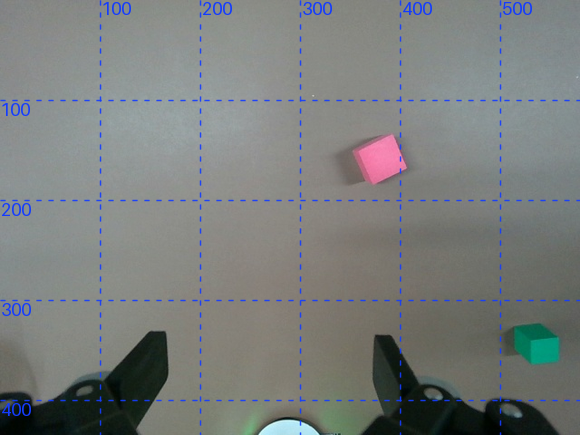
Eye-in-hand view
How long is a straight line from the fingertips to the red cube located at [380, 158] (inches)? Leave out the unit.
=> 17.4
